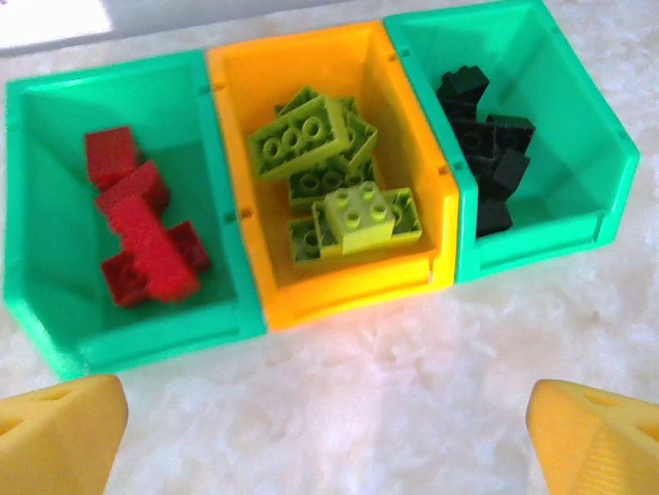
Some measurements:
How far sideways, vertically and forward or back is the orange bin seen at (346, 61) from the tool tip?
14 millimetres right, 67 millimetres up, 247 millimetres forward

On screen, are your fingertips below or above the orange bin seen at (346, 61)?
below

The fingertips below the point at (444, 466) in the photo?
no

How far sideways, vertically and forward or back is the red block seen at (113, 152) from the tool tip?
147 millimetres left, 11 millimetres up, 210 millimetres forward

